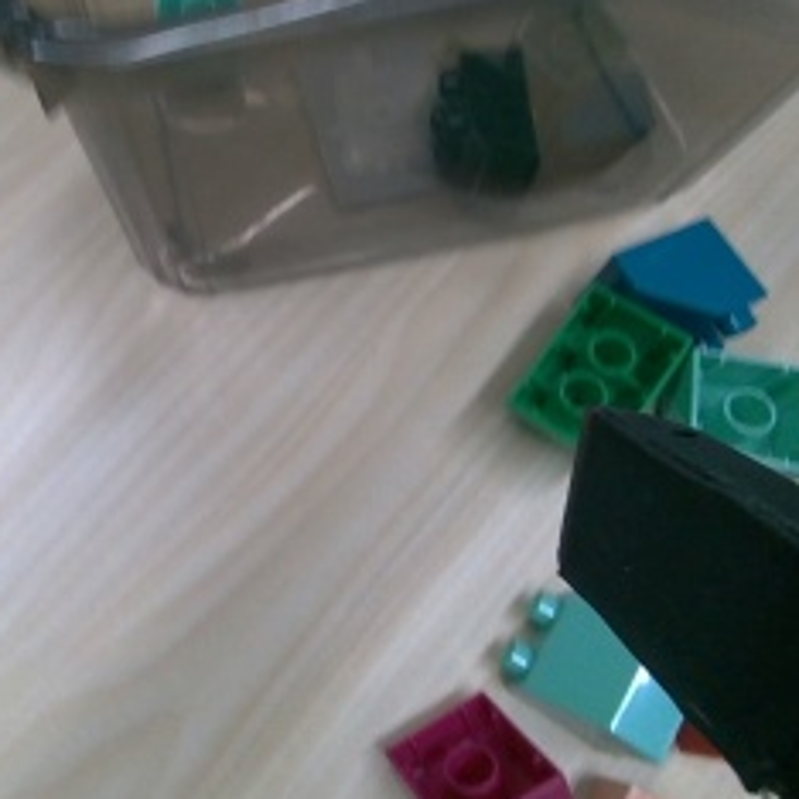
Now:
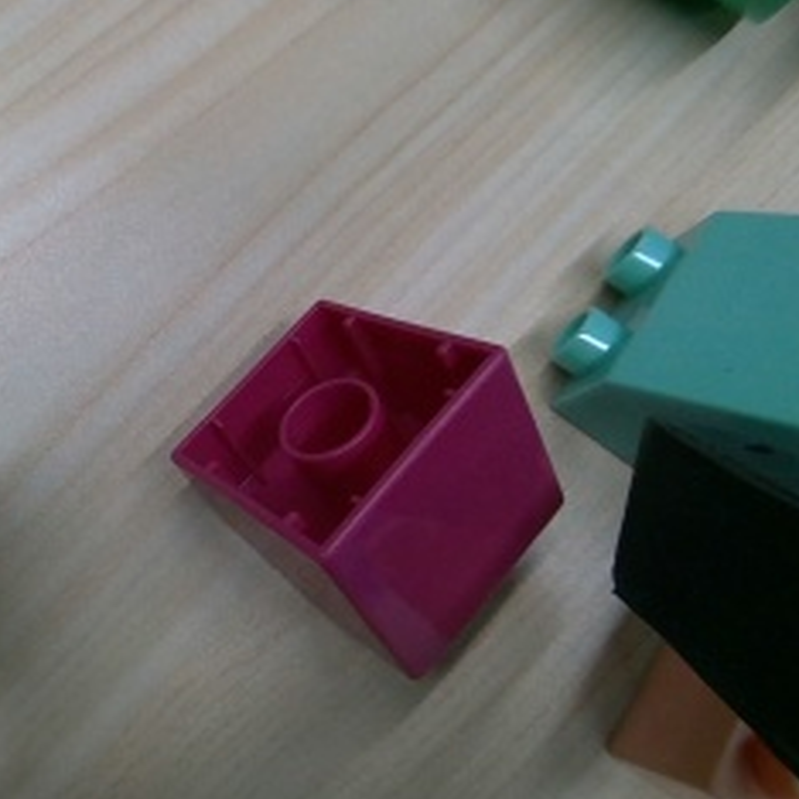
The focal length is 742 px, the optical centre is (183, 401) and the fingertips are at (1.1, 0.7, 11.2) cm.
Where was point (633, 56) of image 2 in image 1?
[539, 467]
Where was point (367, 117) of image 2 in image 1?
[389, 521]
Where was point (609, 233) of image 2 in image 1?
[531, 581]
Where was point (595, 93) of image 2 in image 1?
[518, 494]
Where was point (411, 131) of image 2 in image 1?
[415, 527]
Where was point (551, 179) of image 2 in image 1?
[496, 550]
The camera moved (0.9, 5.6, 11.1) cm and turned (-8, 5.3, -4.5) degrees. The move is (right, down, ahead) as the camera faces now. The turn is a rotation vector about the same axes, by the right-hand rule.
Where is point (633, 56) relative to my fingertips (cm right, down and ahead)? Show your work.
Same point in image 1: (539, 467)
Lens distortion: small
With the camera's turn undone = (539, 467) rotated by (8, -5.3, 4.5) degrees = (454, 387)
Disparity in y = 387 − 56 = 331 px
Pixels from centre = 387 − 401 = -14 px
Depth = (focal length × move down − pixels from centre × move ahead) ÷ disparity = (742 × 5.6 − (-14) × 11.1) ÷ 331 = (4155.2 − (-155.4)) ÷ 331 = 4310.6 ÷ 331 = 13.0 cm
Right of the camera = (x − centre x) × depth ÷ focal length = (633 − 183) × 13.0 ÷ 742 = 7.9 cm
Down from the camera = (y − centre y) × depth ÷ focal length = (56 − 401) × 13.0 ÷ 742 = -6.0 cm
From the fingertips = (right, down, depth) − fingertips = (7.9, -6.0, 13.0) − (1.1, 0.7, 11.2) = (6.8, -6.7, 1.8) cm
Between the fingers? no
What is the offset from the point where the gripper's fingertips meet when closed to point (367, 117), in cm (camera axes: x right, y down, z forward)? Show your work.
Same point in image 1: (389, 521)
Lens distortion: small
With the camera's turn undone = (389, 521) rotated by (8, -5.3, 4.5) degrees = (309, 428)
Disparity in y = 428 − 117 = 311 px
Pixels from centre = 428 − 401 = 27 px
Depth = (focal length × move down − pixels from centre × move ahead) ÷ disparity = (742 × 5.6 − 27 × 11.1) ÷ 311 = (4155.2 − 299.7) ÷ 311 = 3855.5 ÷ 311 = 12.4 cm
Right of the camera = (x − centre x) × depth ÷ focal length = (367 − 183) × 12.4 ÷ 742 = 3.1 cm
Down from the camera = (y − centre y) × depth ÷ focal length = (117 − 401) × 12.4 ÷ 742 = -4.7 cm
From the fingertips = (right, down, depth) − fingertips = (3.1, -4.7, 12.4) − (1.1, 0.7, 11.2) = (2.0, -5.4, 1.2) cm
Between the fingers? no
